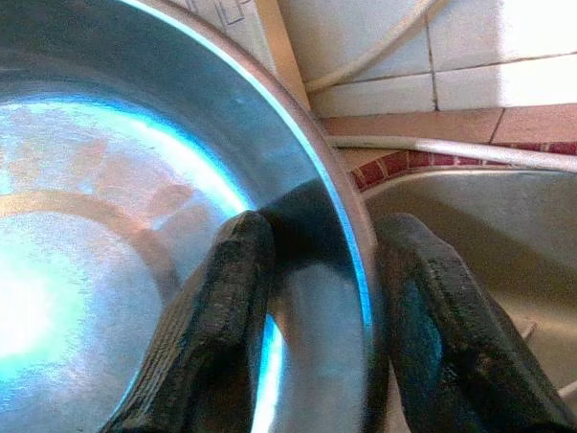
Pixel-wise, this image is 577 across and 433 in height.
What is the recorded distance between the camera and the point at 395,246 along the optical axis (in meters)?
0.076

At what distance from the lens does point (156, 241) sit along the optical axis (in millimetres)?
112

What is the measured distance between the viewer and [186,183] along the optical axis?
11.2cm

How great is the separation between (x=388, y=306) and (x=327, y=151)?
0.034 m

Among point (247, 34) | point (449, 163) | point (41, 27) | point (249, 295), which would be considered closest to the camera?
point (249, 295)

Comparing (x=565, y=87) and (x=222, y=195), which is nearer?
(x=222, y=195)

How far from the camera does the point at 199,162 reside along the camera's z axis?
11.1 cm

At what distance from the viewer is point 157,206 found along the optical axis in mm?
113

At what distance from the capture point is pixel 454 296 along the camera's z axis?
63 millimetres

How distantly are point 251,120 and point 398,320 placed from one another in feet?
0.179

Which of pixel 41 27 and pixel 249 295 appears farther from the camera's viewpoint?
pixel 41 27

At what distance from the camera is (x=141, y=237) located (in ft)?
0.368

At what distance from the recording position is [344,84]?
388 mm

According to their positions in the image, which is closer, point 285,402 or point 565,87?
point 285,402

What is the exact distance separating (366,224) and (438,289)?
2.1 cm

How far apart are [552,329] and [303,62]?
33.4 cm

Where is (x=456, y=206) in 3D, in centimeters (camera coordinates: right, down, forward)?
(13.1, -0.8, 29.6)

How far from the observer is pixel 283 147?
0.088 meters

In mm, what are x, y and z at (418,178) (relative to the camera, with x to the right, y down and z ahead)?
(102, -30, 299)

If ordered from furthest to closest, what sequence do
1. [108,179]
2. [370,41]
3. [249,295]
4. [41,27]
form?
[370,41]
[108,179]
[41,27]
[249,295]

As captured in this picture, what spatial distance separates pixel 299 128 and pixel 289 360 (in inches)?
2.55

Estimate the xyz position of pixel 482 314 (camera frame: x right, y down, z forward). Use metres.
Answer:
(0.031, 0.016, 0.060)
